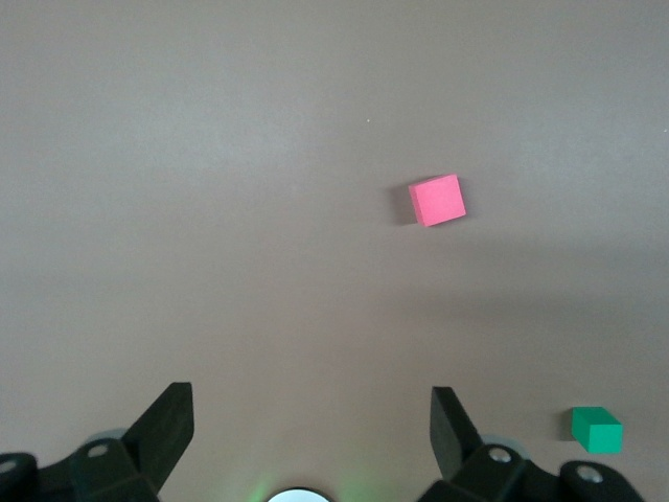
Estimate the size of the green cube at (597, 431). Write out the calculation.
True size ≈ 7.0 cm
Edge pixels: (597, 407), (597, 453)
Apparent size = 453 - 407 = 46 px
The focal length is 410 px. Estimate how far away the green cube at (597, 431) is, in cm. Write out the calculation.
Depth = focal length * true size / apparent size = 410 * 7.0 / 46 = 62.4 cm
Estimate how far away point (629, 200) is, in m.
0.606
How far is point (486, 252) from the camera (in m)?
0.628
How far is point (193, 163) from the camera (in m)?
0.621
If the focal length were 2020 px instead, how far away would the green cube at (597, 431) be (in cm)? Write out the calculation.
Depth = focal length * true size / apparent size = 2020 * 7.0 / 46 = 307.4 cm
